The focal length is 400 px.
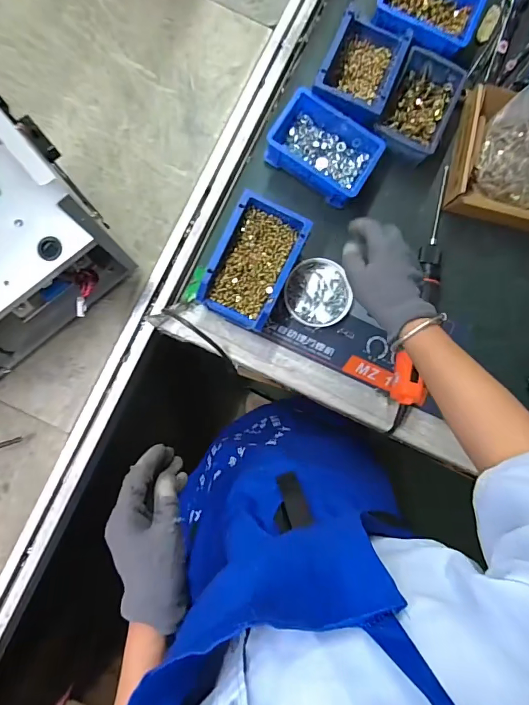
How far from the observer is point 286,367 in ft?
1.920

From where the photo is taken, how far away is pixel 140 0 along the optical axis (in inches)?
23.89

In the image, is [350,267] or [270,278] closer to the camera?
[350,267]

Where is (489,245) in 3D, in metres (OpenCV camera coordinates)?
(0.358, -0.172, 0.641)

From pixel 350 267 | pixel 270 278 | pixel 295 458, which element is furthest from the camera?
pixel 295 458

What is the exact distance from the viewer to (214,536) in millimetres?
489

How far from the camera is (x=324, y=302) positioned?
594 mm

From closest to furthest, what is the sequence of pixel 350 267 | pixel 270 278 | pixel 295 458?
pixel 350 267 → pixel 270 278 → pixel 295 458

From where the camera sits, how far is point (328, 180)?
22.06 inches

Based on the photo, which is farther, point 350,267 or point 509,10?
point 509,10

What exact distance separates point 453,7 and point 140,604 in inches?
34.72

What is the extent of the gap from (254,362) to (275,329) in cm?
5.8

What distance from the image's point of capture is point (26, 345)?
54.2 cm

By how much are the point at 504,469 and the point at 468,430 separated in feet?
0.212

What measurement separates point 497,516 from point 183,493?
0.609 metres

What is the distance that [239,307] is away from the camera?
0.549 meters

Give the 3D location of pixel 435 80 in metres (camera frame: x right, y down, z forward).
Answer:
(0.261, -0.417, 0.601)

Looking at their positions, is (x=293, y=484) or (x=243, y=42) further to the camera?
(x=243, y=42)

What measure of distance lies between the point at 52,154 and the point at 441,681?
1.741 ft

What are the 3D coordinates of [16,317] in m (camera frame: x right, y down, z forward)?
(-0.332, -0.047, 0.523)

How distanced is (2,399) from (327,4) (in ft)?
2.575

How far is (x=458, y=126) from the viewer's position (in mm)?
609

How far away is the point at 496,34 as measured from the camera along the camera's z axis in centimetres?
63.7
